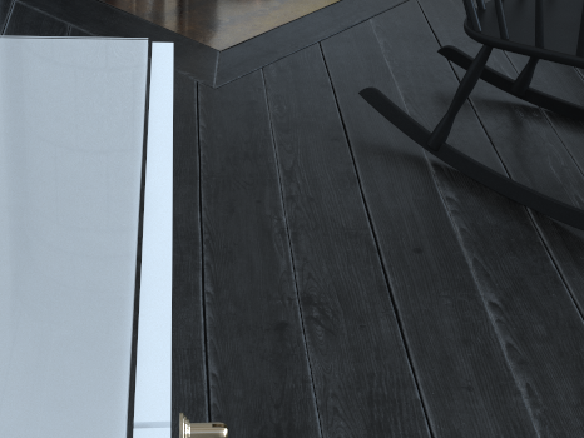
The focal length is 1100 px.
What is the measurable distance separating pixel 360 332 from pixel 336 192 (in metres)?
0.46

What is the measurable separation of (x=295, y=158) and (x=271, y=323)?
579 millimetres

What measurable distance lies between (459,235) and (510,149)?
40 cm

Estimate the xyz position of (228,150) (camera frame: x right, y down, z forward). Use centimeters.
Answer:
(-14, -15, 251)

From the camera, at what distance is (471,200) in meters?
2.39

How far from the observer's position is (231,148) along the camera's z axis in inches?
99.0

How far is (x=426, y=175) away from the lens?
2.47 metres

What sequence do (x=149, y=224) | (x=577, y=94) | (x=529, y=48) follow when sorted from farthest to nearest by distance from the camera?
1. (x=577, y=94)
2. (x=529, y=48)
3. (x=149, y=224)

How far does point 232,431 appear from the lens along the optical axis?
1791 millimetres

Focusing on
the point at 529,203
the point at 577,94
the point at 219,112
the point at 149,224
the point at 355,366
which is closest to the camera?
the point at 149,224

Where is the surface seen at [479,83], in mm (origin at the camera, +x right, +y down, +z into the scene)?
(492, -354, 2875)

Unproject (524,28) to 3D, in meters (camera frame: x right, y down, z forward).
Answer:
(0.50, -0.40, 2.32)

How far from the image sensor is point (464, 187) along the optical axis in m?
2.43

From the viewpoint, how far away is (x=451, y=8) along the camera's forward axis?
10.8 ft

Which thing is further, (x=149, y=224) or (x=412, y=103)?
(x=412, y=103)

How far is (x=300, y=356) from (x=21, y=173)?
27.7 feet

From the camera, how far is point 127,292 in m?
9.85

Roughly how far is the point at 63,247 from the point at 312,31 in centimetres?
716

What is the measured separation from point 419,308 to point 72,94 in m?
8.54

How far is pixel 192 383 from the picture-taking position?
187 cm

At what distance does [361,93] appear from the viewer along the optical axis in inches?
103

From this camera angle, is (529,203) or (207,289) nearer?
(207,289)

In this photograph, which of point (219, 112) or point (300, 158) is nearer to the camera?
point (300, 158)
